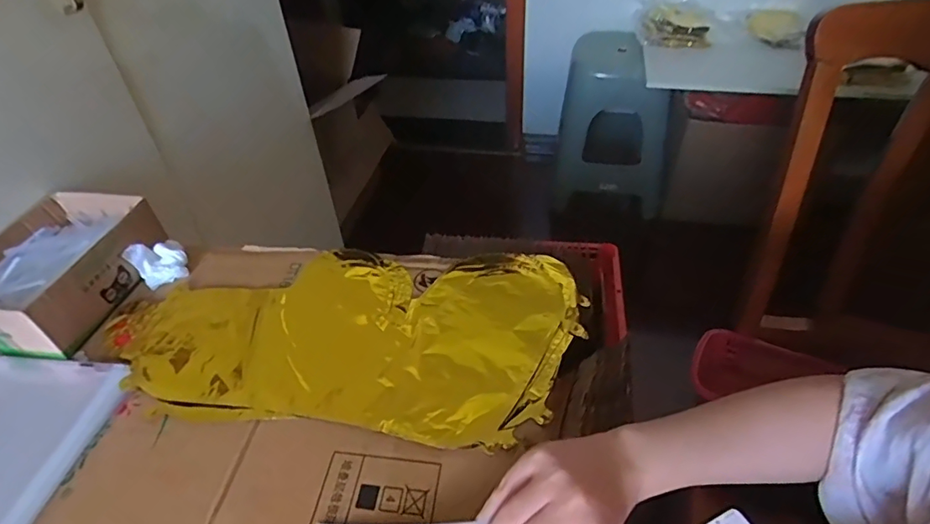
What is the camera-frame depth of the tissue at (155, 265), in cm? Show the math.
Edge pixels: (136, 270), (184, 249)
Real span across the view ≈ 5.7 cm
Span in the image = √((184 − 136)² + (270 − 249)²) = 52 px
Focal length ≈ 540 px
Distance = focal length × real span / span in the image = 540 × 5.7 / 52 = 59.2 cm
